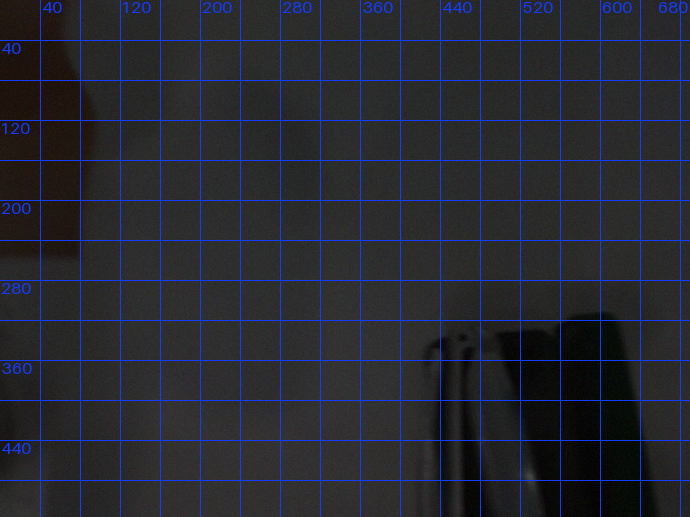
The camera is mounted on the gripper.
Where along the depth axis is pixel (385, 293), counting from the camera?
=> 33.8 cm
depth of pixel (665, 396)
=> 35.2 cm
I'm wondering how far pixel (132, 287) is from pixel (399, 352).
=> 13.6 cm
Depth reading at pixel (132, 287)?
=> 32.2 cm
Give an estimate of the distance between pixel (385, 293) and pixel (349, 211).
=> 4.8 cm
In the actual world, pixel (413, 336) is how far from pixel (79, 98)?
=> 21.2 cm
